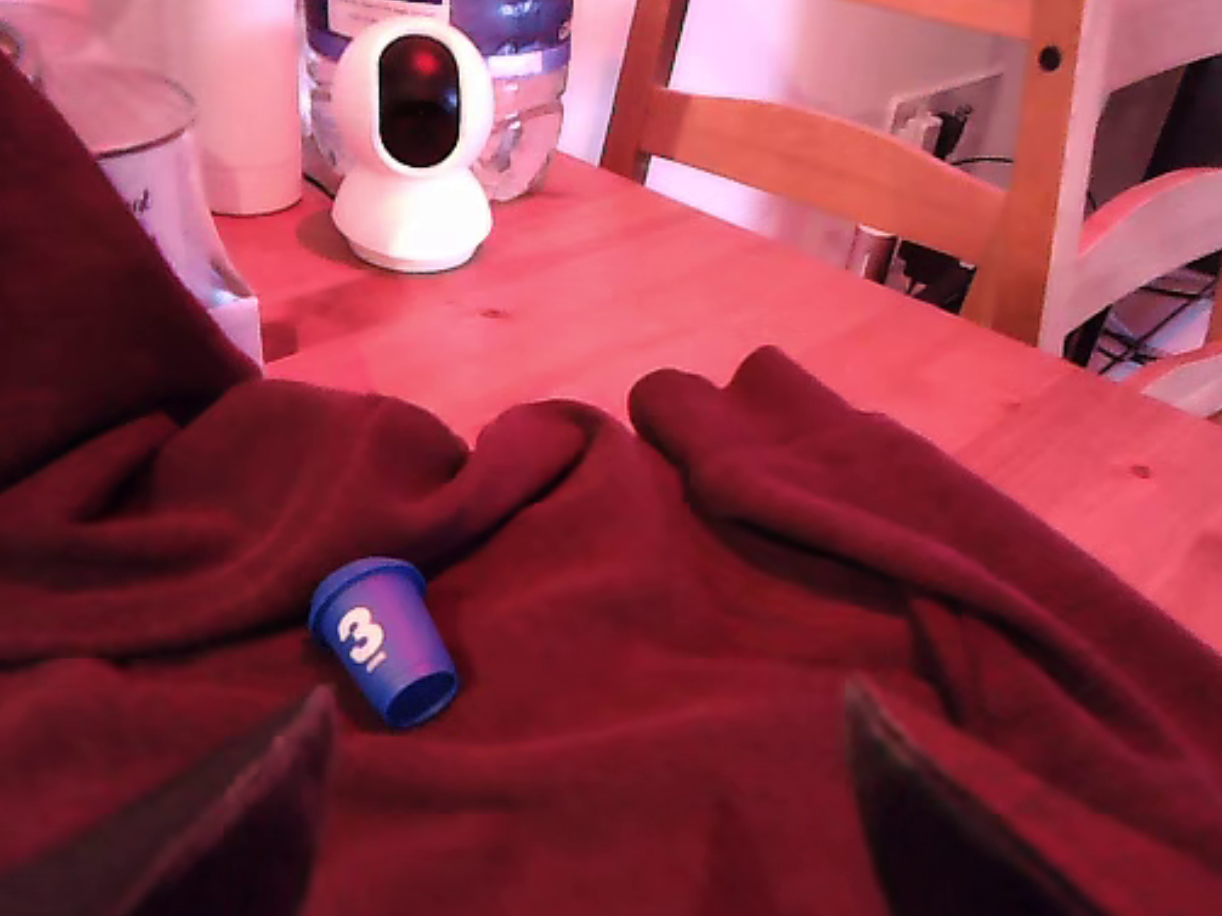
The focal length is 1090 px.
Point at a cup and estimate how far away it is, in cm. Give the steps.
Pixel: (370, 615)
Edges: (338, 568), (449, 704)
Size in the image = √((449 - 338)² + (704 - 568)²) = 176 px
Actual size ≈ 5.1 cm
Depth = focal length · actual size / size in the image = 1090 · 5.1 / 176 = 31.6 cm
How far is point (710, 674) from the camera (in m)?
0.327
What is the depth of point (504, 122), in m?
0.625
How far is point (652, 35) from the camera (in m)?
0.817
